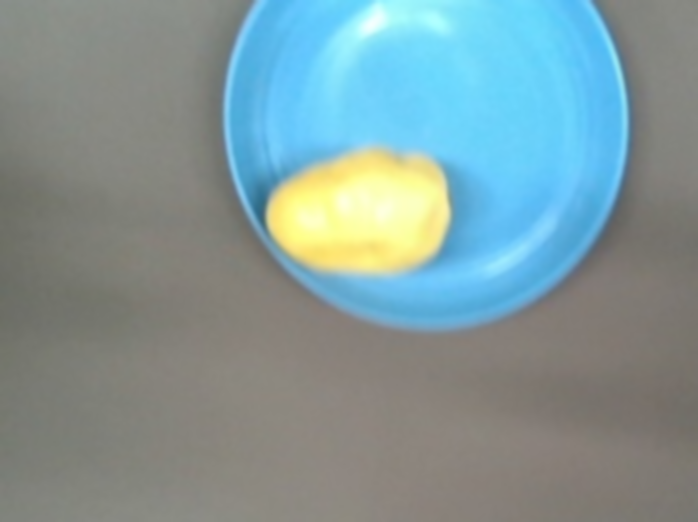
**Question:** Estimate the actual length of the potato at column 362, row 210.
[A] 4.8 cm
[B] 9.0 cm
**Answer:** B

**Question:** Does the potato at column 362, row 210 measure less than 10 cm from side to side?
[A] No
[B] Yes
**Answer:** B

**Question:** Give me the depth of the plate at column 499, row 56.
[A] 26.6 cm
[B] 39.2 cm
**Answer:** B

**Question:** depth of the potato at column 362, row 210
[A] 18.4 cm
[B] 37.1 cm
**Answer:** B

